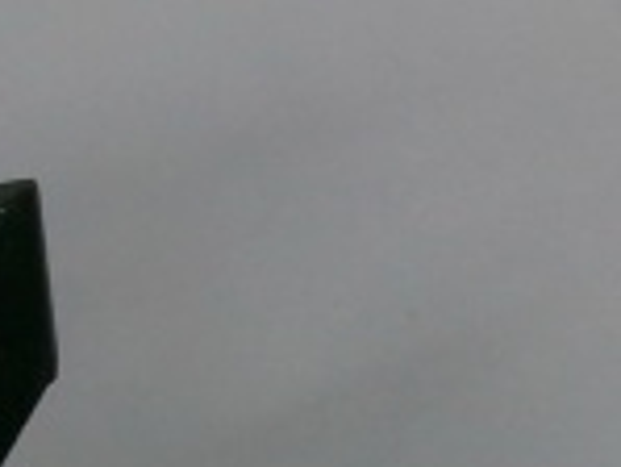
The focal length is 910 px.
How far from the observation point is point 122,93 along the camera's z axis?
0.20m

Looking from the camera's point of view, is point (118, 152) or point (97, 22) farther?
point (97, 22)

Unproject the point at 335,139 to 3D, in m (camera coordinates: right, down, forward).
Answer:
(0.006, -0.021, 0.202)

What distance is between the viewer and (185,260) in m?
0.18

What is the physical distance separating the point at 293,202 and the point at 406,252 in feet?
0.09

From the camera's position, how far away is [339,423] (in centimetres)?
16.2

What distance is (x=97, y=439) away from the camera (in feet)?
0.51

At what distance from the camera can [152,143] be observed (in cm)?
19.6

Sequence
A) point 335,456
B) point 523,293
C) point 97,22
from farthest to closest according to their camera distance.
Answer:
point 97,22
point 523,293
point 335,456

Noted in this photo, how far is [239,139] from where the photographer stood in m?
0.20

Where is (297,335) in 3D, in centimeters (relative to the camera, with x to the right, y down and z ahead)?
(-0.2, 1.9, 17.2)

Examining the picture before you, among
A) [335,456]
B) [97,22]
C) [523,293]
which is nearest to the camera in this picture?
[335,456]

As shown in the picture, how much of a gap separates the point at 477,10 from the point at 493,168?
0.06 metres

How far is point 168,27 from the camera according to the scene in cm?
21.7

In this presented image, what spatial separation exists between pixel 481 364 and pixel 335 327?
2.8 cm

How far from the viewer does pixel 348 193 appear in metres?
0.19

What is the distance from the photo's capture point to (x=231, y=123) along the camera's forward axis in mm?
201

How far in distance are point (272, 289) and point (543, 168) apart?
70mm

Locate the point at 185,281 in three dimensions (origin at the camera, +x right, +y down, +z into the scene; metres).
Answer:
(-0.024, 0.009, 0.176)

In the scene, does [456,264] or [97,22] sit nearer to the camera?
[456,264]

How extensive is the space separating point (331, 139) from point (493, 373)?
0.06 m

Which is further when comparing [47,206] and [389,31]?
[389,31]

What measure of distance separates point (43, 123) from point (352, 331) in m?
0.08
